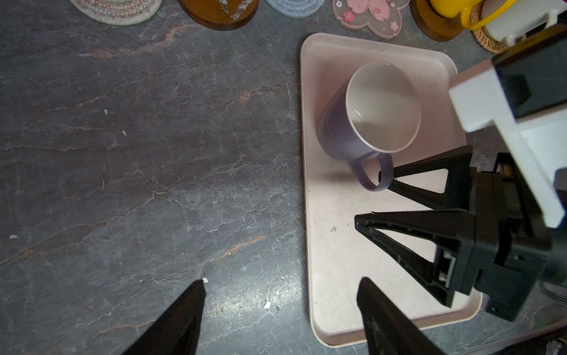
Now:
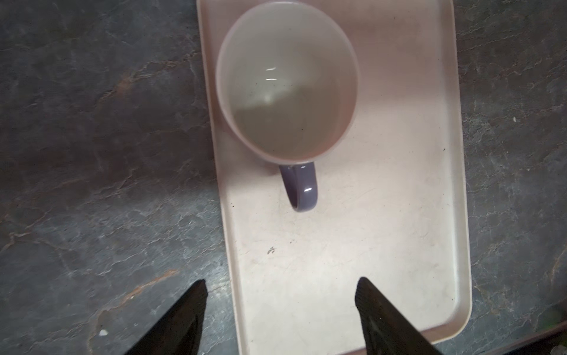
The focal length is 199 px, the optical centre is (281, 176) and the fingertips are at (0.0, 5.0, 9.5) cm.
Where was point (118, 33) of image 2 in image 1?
[245, 64]
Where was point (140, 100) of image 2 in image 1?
[253, 109]
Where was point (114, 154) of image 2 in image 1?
[232, 143]
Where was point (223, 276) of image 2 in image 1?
[297, 245]
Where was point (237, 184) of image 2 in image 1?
[313, 175]
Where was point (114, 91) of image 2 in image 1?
[237, 101]
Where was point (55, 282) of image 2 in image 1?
[177, 234]
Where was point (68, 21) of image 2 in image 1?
[215, 53]
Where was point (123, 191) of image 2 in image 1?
[234, 170]
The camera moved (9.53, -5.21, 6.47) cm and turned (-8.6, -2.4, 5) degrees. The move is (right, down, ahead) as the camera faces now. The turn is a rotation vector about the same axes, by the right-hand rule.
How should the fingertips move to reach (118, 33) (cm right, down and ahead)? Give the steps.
In image 1: (245, 64)
Lens distortion: small
With the camera's turn undone = (245, 64) rotated by (8.6, 2.4, -5) degrees = (238, 26)
Parallax in x = 238 - 118 = 120 px
Pixels from centre = 238 - 281 = -43 px
Depth = (focal length × move right - pixels from centre × move ahead) / parallax = (199 × 9.53 - (-43) × 6.47) / 120 = (1896.47 - (-278.21)) / 120 = 2174.68 / 120 = 18.1 cm
Right of the camera ≈ -14.8 cm
Down from the camera ≈ -12.1 cm
Offset = (right, down, depth) - fingertips = (-14.8, -12.1, 18.1) - (0.0, 5.0, 9.5) = (-14.8, -17.1, 8.6) cm
Would closing now pinch that exact spot? no
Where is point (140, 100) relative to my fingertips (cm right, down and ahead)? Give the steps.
In image 1: (253, 109)
Lens distortion: small
With the camera's turn undone = (253, 109) rotated by (8.6, 2.4, -5) degrees = (253, 77)
Parallax in x = 253 - 140 = 113 px
Pixels from centre = 253 - 281 = -28 px
Depth = (focal length × move right - pixels from centre × move ahead) / parallax = (199 × 9.53 - (-28) × 6.47) / 113 = (1896.47 - (-181.16)) / 113 = 2077.63 / 113 = 18.4 cm
Right of the camera ≈ -13.0 cm
Down from the camera ≈ -6.5 cm
Offset = (right, down, depth) - fingertips = (-13.0, -6.5, 18.4) - (0.0, 5.0, 9.5) = (-13.0, -11.5, 8.9) cm
Would closing now pinch that exact spot? no
